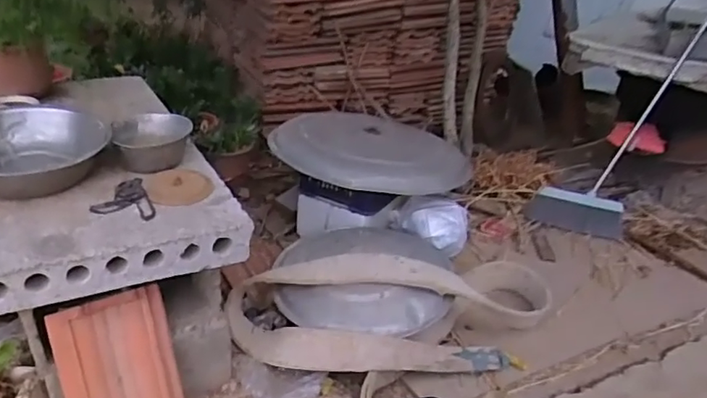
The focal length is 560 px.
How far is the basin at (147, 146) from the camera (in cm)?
113.9
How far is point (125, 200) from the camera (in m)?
1.031
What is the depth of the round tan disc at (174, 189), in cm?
107.9
